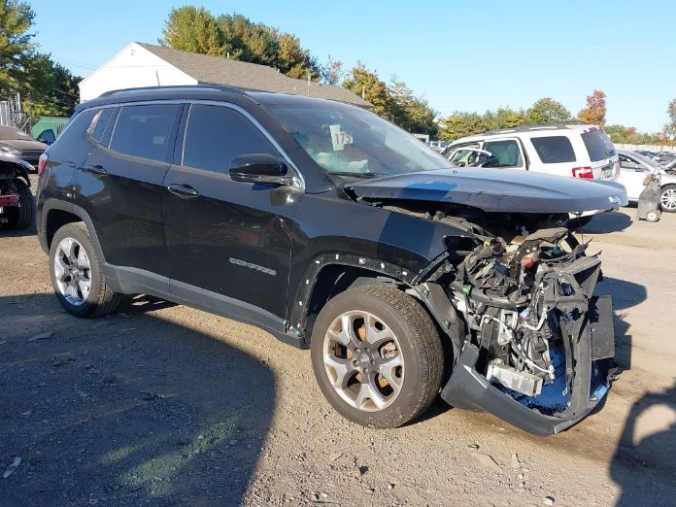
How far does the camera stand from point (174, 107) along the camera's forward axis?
4.72 meters

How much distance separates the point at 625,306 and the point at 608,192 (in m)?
3.09

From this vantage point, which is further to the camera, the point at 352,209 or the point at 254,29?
the point at 254,29

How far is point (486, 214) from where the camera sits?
147 inches

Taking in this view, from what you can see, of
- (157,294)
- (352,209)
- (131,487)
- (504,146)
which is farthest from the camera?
(504,146)

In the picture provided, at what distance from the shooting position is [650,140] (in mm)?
77640

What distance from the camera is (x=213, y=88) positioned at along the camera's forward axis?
4607 millimetres

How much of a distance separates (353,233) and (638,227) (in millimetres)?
10768

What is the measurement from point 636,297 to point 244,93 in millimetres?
4932

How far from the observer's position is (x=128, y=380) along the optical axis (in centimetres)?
419

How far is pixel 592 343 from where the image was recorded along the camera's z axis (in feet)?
11.9

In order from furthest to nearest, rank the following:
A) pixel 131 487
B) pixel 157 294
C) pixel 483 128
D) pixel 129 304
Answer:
pixel 483 128, pixel 129 304, pixel 157 294, pixel 131 487

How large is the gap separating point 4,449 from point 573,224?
3.78 m

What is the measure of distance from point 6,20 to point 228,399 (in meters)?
52.4

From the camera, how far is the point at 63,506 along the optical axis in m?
2.81

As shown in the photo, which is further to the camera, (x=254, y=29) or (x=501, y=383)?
(x=254, y=29)

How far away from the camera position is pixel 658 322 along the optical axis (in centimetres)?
581

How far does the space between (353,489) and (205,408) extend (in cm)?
123

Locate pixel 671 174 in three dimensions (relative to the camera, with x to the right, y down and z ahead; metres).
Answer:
(8.64, -2.05, 15.44)

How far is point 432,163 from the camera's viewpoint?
4.75 m

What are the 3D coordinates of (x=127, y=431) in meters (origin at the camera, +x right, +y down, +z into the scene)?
(-1.22, 1.04, 3.49)

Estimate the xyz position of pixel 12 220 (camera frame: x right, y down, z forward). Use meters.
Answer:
(-5.17, -0.51, 9.63)

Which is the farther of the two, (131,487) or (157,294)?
(157,294)
